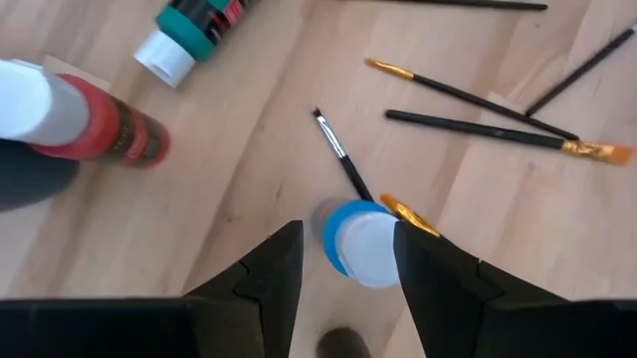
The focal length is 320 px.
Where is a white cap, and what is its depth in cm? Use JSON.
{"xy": [162, 56], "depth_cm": 17.5}
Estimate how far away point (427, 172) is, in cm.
22.1
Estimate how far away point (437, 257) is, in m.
0.08
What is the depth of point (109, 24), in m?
0.20
